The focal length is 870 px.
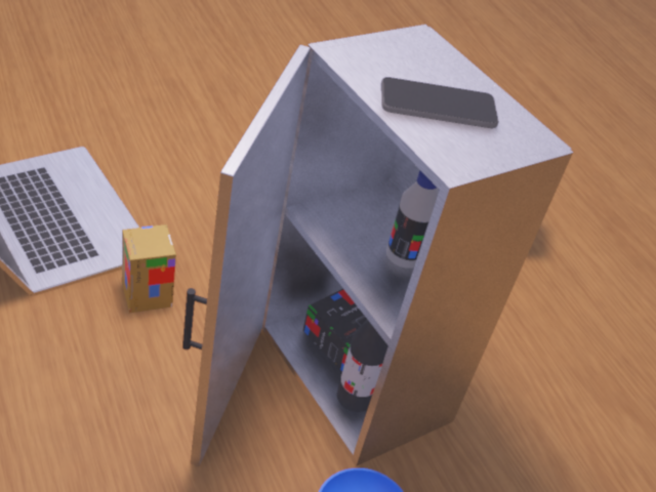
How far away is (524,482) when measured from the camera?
1341mm

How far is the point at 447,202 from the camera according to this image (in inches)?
37.78

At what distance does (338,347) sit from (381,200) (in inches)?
9.98

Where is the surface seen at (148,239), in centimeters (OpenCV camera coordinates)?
(-29.2, -1.1, 141.2)

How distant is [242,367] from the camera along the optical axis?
1.39 meters

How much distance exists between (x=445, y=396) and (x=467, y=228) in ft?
1.27

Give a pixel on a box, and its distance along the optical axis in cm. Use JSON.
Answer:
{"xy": [148, 268], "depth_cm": 139.8}

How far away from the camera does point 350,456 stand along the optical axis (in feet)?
4.33

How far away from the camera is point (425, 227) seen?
118.4 centimetres

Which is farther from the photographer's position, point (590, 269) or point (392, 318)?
point (590, 269)

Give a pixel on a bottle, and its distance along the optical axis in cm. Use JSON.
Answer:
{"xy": [362, 368], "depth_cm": 129.9}

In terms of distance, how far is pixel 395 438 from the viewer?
1320 millimetres

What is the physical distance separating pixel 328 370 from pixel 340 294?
130 millimetres

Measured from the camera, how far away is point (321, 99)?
1176 millimetres

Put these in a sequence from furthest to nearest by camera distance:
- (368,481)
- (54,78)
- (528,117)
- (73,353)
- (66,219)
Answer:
(54,78), (66,219), (73,353), (368,481), (528,117)

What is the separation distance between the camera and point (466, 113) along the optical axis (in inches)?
41.08

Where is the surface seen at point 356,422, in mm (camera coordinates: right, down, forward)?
(44, 276, 1354)

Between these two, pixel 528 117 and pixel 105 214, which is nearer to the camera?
pixel 528 117

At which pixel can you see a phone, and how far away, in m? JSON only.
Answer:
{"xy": [439, 103], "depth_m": 1.050}

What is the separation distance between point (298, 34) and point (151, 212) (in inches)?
31.20
